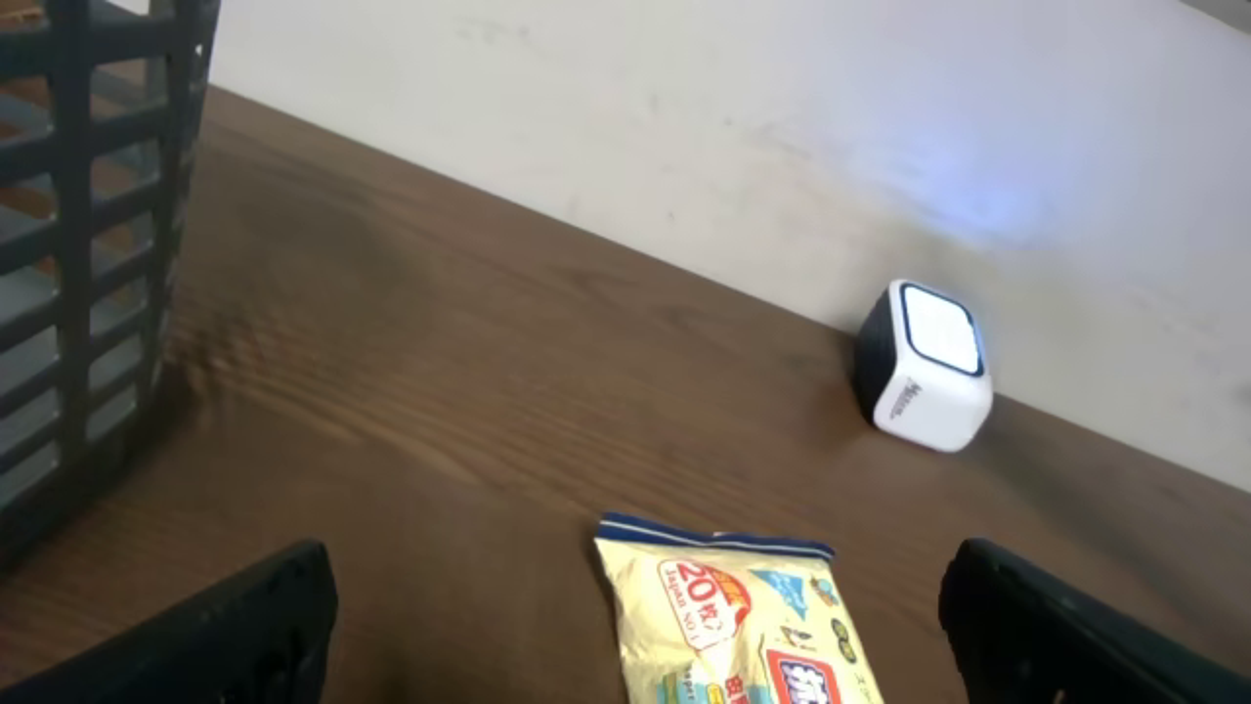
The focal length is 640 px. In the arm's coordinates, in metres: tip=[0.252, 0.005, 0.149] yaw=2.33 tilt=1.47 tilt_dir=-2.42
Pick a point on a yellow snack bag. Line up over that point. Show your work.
Yellow snack bag: pixel (733, 626)
Spot straight below the gripper: below the image
Offset right in the image: about 0.095 m
Offset up in the image: about 0.094 m
Image right, in the arm's axes = (cos(yaw), sin(yaw)) = (cos(2.33), sin(2.33)) = (-0.688, 0.725)
Image up, in the arm's axes = (-sin(yaw), cos(yaw)) = (-0.725, -0.688)
Move = offset right * image right + offset up * image up = 0.095 * (-0.688, 0.725) + 0.094 * (-0.725, -0.688) = (-0.134, 0.004) m
New position = tip + move = (0.252, 0.005) + (-0.134, 0.004) = (0.118, 0.009) m
Length of the move = sqrt((-0.134)^2 + 0.004^2) = 0.134 m
Lined up before the move (within 0.02 m)? 0.134 >= 0.02, so no
